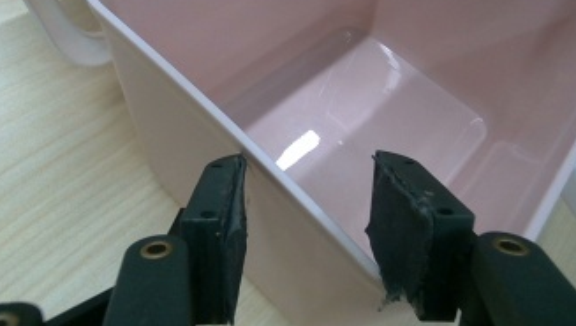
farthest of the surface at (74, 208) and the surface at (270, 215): The surface at (74, 208).
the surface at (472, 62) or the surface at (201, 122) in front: The surface at (201, 122).
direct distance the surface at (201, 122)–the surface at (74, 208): 6 in.
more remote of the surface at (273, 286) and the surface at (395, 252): The surface at (273, 286).
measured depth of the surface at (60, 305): 7 in.
